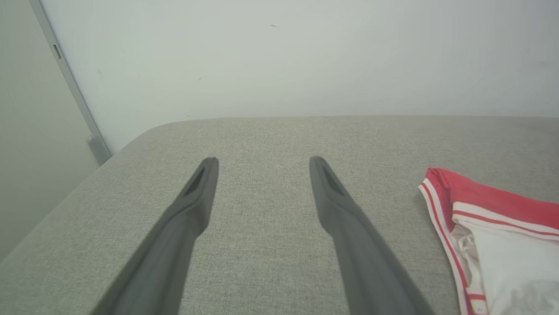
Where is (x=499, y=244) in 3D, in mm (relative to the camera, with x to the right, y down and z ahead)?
(180, 72, 186)

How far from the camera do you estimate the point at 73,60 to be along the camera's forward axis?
628 mm

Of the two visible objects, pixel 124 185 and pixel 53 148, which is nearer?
pixel 124 185

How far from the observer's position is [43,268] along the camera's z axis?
21.8 centimetres

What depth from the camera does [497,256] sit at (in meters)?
0.180

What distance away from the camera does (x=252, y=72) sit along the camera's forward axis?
1.960 feet

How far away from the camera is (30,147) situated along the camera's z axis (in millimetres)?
561

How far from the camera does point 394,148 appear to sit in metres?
0.342

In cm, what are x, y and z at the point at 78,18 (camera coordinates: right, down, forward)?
(-54.1, -37.1, 55.8)

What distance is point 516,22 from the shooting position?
1.572 ft

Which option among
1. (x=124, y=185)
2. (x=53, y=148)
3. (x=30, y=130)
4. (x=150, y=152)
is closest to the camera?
(x=124, y=185)

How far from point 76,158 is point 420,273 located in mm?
925

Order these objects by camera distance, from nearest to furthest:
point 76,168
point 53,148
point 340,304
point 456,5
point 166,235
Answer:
point 166,235 < point 340,304 < point 456,5 < point 53,148 < point 76,168

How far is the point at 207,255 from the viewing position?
0.218 meters

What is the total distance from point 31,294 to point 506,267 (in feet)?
1.337

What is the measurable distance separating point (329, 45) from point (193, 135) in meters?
0.383

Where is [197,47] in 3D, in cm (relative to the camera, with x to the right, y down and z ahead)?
(-21.2, -28.7, 57.7)

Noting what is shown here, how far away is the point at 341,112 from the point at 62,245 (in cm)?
61.1

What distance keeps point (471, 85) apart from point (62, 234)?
84.4cm

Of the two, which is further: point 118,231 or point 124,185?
point 124,185

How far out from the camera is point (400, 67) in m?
0.556

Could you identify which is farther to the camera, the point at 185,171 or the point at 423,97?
the point at 423,97
